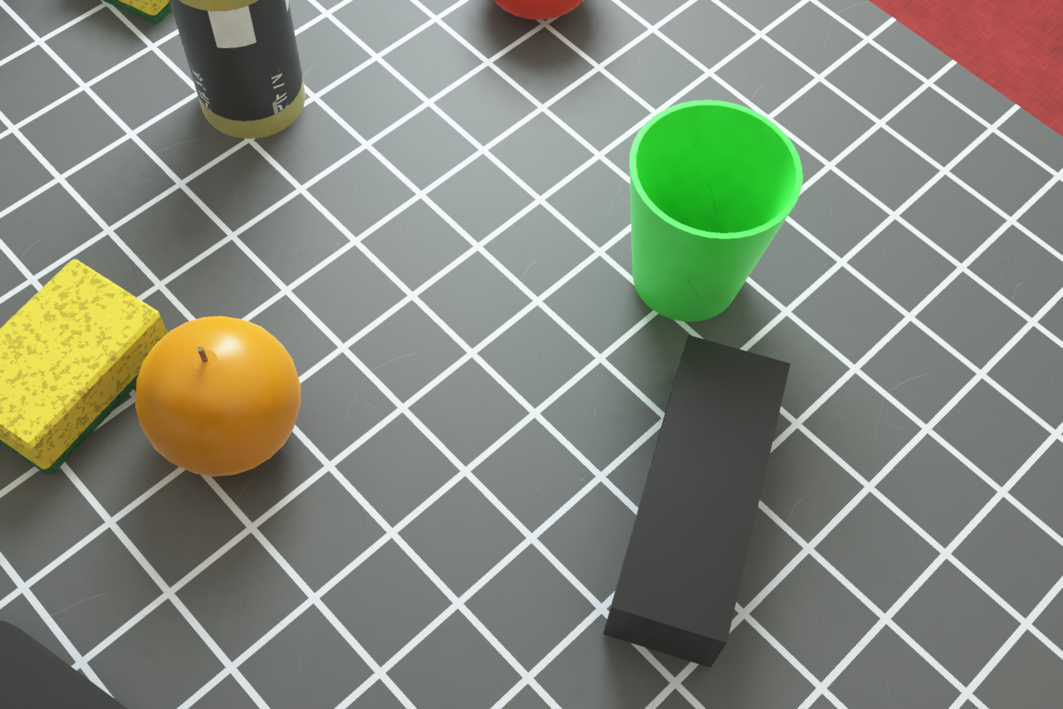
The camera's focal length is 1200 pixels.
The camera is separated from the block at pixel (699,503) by 0.532 m.
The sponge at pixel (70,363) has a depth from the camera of 0.561 m.
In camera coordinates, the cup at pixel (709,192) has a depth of 0.621 m.
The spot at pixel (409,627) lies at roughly 0.540 m from the camera.
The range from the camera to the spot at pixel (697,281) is 0.580 m.
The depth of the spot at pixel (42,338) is 0.567 m.
